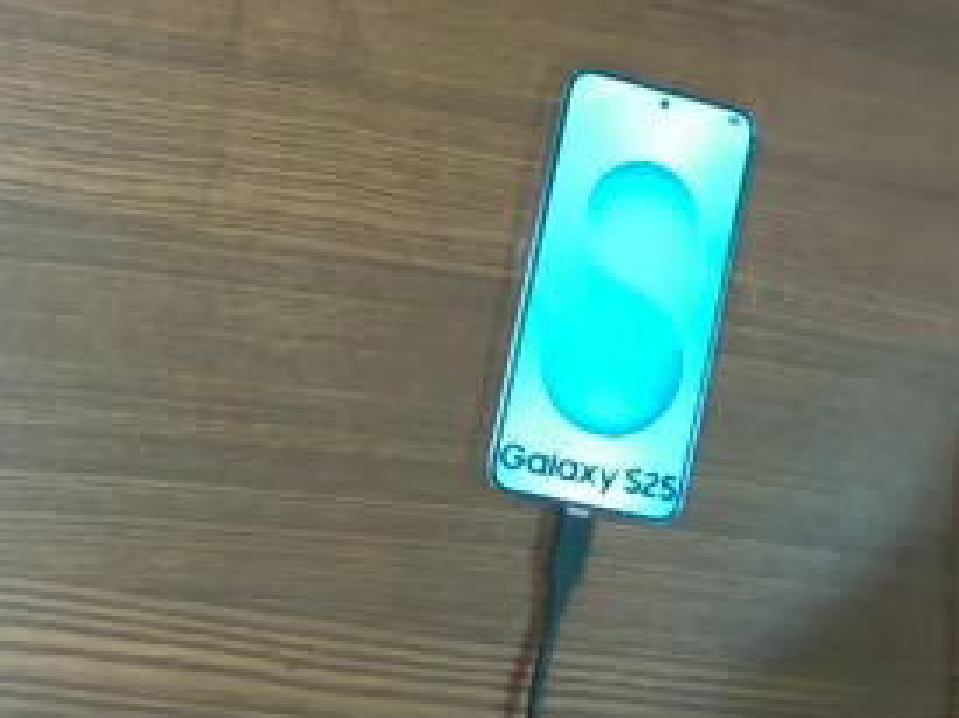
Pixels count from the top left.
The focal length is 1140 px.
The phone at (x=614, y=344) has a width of 7.1 cm.
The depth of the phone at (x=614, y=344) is 39.2 cm.
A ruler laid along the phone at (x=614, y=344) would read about 14.4 cm.
